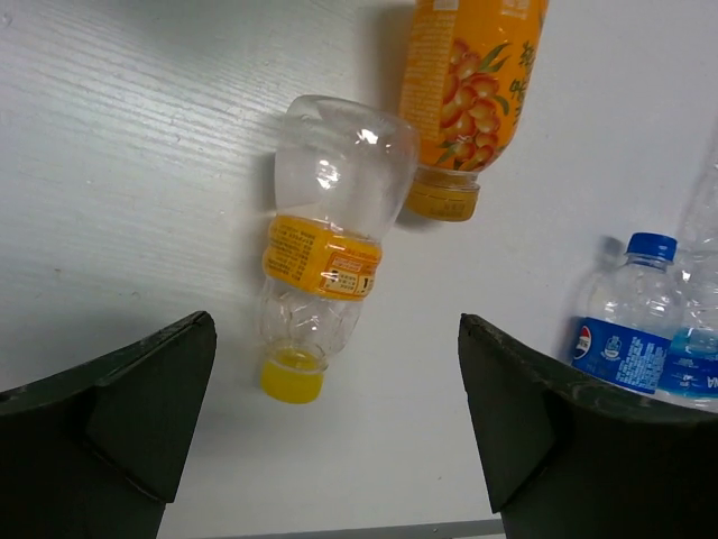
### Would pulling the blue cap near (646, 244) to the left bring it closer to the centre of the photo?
Yes

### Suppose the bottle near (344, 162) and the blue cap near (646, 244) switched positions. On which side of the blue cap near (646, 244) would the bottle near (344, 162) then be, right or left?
Right

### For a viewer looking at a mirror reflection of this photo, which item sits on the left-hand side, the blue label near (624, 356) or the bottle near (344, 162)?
The blue label

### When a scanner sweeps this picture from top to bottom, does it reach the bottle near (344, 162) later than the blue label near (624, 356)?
No

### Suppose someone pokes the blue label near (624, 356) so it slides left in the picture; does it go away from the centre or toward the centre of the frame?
Toward the centre

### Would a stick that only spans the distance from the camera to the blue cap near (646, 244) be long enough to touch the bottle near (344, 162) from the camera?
Yes

